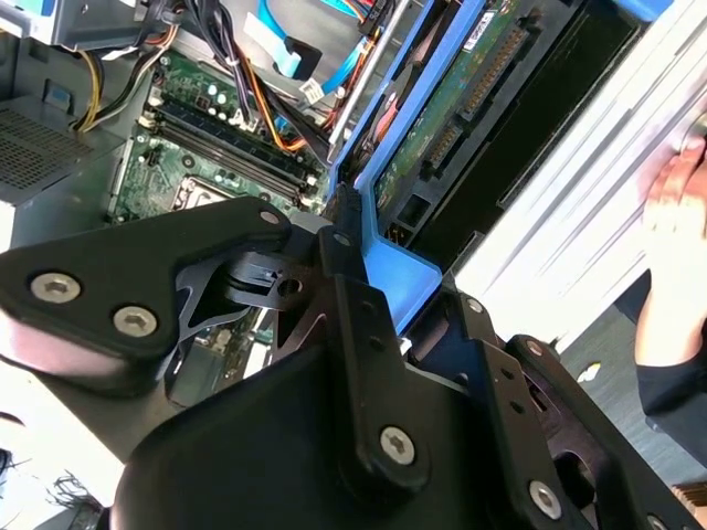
(1) Along the viewing direction, how far away is the spot at 622,134?
[A] 39.4 cm
[B] 23.4 cm
[C] 13.9 cm
Solution: A
(2) Estimate the distance between the camera and the spot at 666,198.
[A] 39.3 cm
[B] 72.5 cm
Solution: A
(3) depth check: the spot at 415,181 vs the spot at 222,275, which is farther
[A] the spot at 415,181
[B] the spot at 222,275
Solution: A
(4) What's the z-distance of the spot at 625,22 from the camera?
[A] 26.8 cm
[B] 10.3 cm
[C] 16.7 cm
[D] 43.2 cm
Solution: B
(5) How far does the camera sit from the spot at 278,157?
[A] 63.0 cm
[B] 38.6 cm
[C] 102.8 cm
Solution: B
(6) depth from camera for the spot at 598,182
[A] 41.7 cm
[B] 24.9 cm
Solution: A
(7) Say how far the spot at 625,22 is from the spot at 598,182.
[A] 61.4 cm
[B] 105.2 cm
[C] 35.8 cm
Solution: C
